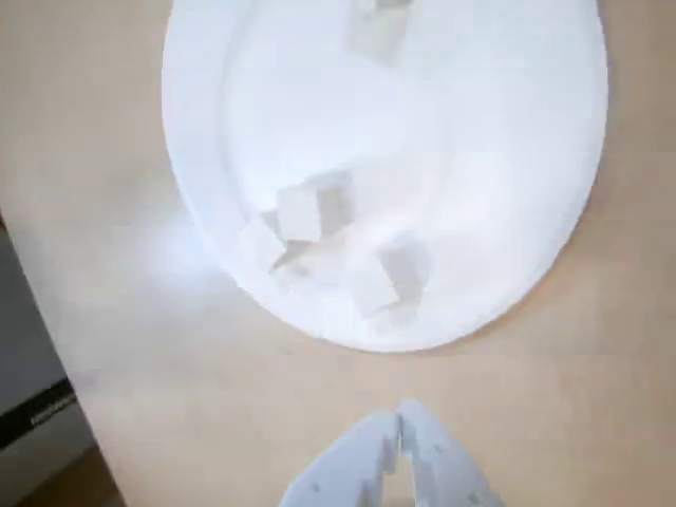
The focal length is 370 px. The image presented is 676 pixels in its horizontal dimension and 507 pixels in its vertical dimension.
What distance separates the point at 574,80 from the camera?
0.120m

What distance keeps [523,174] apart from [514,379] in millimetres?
95

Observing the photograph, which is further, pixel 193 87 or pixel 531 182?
pixel 193 87

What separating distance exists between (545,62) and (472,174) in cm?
4.2

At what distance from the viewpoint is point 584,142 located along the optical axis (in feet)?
0.403

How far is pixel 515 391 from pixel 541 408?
0.013m

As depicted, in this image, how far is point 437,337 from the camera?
6.73 inches

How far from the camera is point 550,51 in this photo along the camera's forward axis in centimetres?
12.1

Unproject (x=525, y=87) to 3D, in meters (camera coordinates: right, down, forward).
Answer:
(0.076, -0.067, 0.129)

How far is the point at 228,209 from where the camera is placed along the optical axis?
20.9 centimetres

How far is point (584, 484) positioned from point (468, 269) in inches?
4.83

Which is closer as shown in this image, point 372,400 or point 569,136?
point 569,136

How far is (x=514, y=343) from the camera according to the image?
167 mm

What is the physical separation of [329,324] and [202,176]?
110 millimetres

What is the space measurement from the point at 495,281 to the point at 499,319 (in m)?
0.024

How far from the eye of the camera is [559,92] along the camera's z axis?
0.123m

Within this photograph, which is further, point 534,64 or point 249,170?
point 249,170

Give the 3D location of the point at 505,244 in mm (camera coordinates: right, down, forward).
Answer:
(78, -13, 147)

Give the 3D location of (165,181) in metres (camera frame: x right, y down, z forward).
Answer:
(-0.091, -0.061, 0.232)

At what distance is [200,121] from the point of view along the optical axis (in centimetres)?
19.8

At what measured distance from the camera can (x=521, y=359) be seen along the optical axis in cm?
16.8
